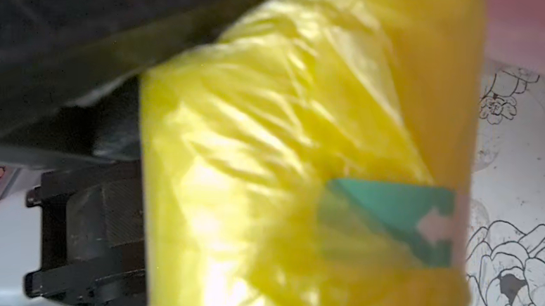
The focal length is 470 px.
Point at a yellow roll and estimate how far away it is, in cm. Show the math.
Position in the image: (305, 134)
Edges: (141, 98), (478, 107)
Size in pixels = sqrt((478 - 141)^2 + (107 - 98)^2) = 337 px
True size: about 5.5 cm
Depth = focal length * true size / size in pixels = 470 * 5.5 / 337 = 7.7 cm
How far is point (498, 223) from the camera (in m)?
0.300
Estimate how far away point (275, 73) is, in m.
0.071
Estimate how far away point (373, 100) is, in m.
0.070
